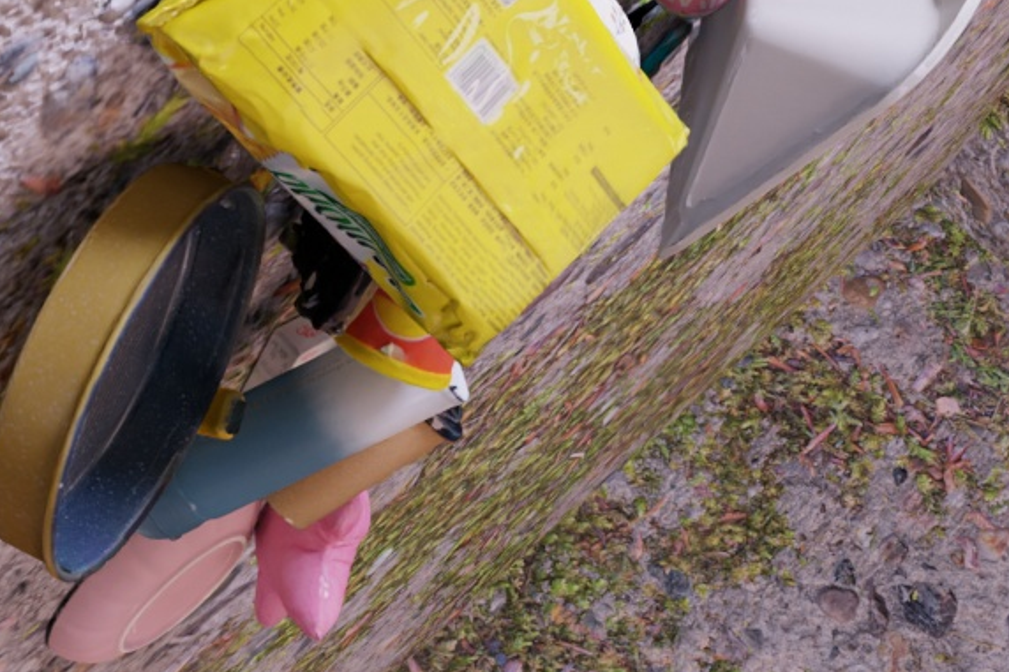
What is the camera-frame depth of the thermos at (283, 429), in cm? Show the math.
Opposite edges: (137, 531), (464, 373)
True size across the view ≈ 21.8 cm
Size in the image = sqrt((464 - 137)^2 + (531 - 373)^2) = 363 px
Focal length ≈ 1620 px
Depth = focal length * true size / size in the image = 1620 * 21.8 / 363 = 97.3 cm
